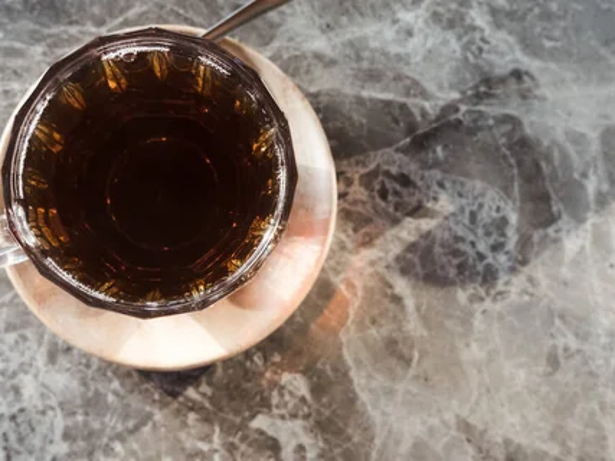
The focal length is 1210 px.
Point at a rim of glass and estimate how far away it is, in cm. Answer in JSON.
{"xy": [39, 105], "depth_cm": 39.2}
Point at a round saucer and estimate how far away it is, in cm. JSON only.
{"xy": [241, 304], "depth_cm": 41.8}
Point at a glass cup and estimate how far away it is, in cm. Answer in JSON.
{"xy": [138, 177], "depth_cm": 42.4}
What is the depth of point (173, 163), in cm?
42.5
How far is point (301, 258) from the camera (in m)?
0.417
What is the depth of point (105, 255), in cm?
40.9
